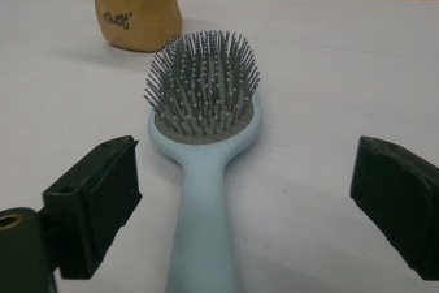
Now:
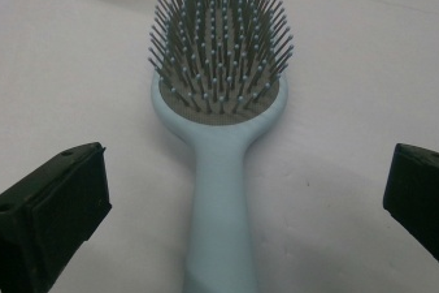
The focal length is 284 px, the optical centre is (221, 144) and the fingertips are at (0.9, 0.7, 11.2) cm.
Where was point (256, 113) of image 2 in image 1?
[234, 133]
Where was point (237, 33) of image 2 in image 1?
[213, 71]
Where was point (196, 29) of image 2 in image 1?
[181, 71]
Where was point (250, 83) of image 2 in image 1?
[226, 108]
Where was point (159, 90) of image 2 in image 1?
[154, 123]
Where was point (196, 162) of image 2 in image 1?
[184, 175]
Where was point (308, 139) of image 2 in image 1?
[284, 156]
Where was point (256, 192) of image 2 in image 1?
[238, 200]
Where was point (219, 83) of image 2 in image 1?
[200, 109]
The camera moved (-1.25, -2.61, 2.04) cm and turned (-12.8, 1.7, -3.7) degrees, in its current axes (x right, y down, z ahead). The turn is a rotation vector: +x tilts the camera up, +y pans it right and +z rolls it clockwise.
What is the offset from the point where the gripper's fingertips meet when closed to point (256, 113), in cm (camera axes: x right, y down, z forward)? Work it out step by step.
Match in image 1: (234, 133)
Lens distortion: small
Without the rotation = (234, 133) rotated by (12.8, -1.7, 3.7) degrees = (229, 69)
Shift in y = 69 - 113 = -44 px
Pixels from centre = 69 - 144 = -75 px
Depth = (focal length × move down - pixels from centre × move ahead) / shift = (284 × (-2.61) - (-75) × 2.04) / (-44) = (-741.24 - (-153)) / (-44) = -588.24 / (-44) = 13.4 cm
Right of the camera = (x - centre x) × depth / focal length = (256 - 221) × 13.4 / 284 = 1.7 cm
Down from the camera = (y - centre y) × depth / focal length = (113 - 144) × 13.4 / 284 = -1.5 cm
From the fingertips = (right, down, depth) - fingertips = (1.7, -1.5, 13.4) - (0.9, 0.7, 11.2) = (0.8, -2.2, 2.2) cm
Would closing now pinch that exact spot? no
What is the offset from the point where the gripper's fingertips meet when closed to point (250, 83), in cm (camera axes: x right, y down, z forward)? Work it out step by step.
Match in image 1: (226, 108)
Lens distortion: small
Without the rotation = (226, 108) rotated by (12.8, -1.7, 3.7) degrees = (222, 41)
Shift in y = 41 - 83 = -42 px
Pixels from centre = 41 - 144 = -103 px
Depth = (focal length × move down - pixels from centre × move ahead) / shift = (284 × (-2.61) - (-103) × 2.04) / (-42) = (-741.24 - (-210.12)) / (-42) = -531.12 / (-42) = 12.6 cm
Right of the camera = (x - centre x) × depth / focal length = (250 - 221) × 12.6 / 284 = 1.3 cm
Down from the camera = (y - centre y) × depth / focal length = (83 - 144) × 12.6 / 284 = -2.7 cm
From the fingertips = (right, down, depth) - fingertips = (1.3, -2.7, 12.6) - (0.9, 0.7, 11.2) = (0.4, -3.4, 1.4) cm
Would closing now pinch that exact spot? no
